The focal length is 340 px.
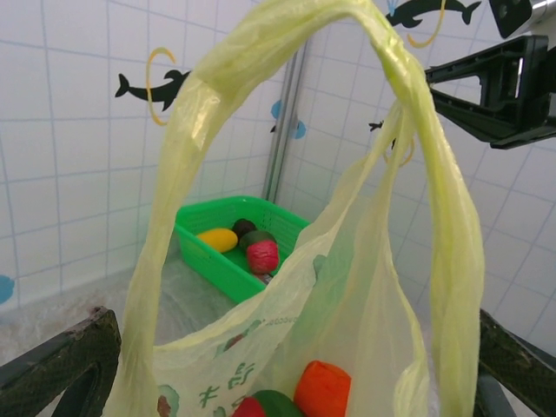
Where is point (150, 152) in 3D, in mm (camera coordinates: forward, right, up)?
(616, -229, 105)

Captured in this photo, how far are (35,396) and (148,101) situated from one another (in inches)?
22.89

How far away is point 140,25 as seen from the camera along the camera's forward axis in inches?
20.32

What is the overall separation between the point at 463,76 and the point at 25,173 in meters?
0.537

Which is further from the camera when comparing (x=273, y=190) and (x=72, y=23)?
(x=273, y=190)

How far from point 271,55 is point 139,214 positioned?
2.026ft

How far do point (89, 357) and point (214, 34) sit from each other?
0.657 metres

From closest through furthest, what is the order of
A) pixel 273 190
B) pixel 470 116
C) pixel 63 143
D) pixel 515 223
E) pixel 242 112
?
pixel 470 116, pixel 63 143, pixel 515 223, pixel 242 112, pixel 273 190

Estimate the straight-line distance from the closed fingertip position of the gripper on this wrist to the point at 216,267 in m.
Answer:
0.516

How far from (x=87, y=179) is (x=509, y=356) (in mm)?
595

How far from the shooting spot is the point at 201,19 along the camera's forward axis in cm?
59.3

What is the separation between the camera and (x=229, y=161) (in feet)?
2.583

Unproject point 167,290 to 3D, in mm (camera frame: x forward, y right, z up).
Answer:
(611, -197, -144)

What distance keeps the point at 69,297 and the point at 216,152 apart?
390 mm

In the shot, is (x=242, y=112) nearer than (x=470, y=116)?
No

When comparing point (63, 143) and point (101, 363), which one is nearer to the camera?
point (101, 363)

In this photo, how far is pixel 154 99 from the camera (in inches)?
22.88

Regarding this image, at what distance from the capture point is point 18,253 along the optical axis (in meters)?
0.502

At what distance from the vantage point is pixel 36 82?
0.440 metres

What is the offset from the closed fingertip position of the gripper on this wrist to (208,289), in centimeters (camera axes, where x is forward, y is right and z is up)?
(54.0, -12.9, -11.5)

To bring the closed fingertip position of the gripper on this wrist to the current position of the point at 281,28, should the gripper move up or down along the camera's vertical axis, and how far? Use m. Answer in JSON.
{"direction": "up", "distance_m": 0.079}

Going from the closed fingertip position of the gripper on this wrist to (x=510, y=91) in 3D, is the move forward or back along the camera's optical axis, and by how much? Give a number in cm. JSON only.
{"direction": "forward", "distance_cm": 13.7}

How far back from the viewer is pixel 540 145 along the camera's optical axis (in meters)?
0.581

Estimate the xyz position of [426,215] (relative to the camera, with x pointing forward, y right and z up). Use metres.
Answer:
(0.717, 0.315, -0.010)

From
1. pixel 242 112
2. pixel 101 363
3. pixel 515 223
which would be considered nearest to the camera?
pixel 101 363

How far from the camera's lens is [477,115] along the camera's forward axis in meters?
0.239

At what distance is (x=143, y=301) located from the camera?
0.092 meters
